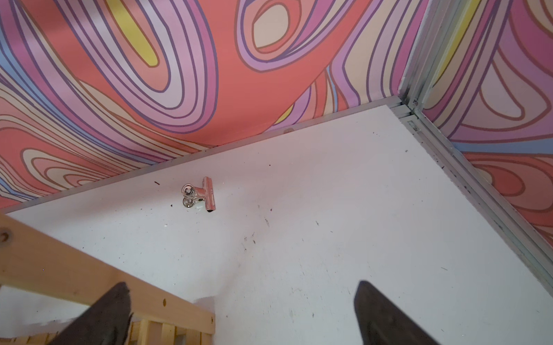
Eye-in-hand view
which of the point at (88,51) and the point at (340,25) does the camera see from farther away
point at (340,25)

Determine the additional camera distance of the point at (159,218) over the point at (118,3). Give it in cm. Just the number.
11.6

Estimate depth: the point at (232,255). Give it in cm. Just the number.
34.8

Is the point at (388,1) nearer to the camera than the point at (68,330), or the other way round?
point at (68,330)

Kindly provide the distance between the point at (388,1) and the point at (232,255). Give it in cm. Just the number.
43.4

